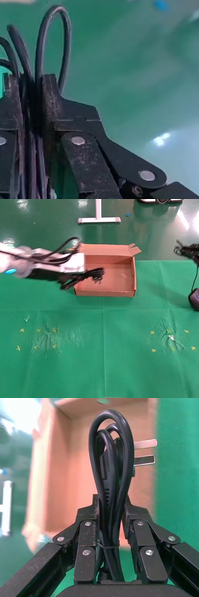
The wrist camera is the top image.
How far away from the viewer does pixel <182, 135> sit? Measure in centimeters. 164.3
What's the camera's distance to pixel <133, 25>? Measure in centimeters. 172.7
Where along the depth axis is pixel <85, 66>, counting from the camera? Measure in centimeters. 148.8
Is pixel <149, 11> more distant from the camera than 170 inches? no
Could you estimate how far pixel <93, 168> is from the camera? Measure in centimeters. 10.7
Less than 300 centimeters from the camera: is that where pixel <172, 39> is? yes
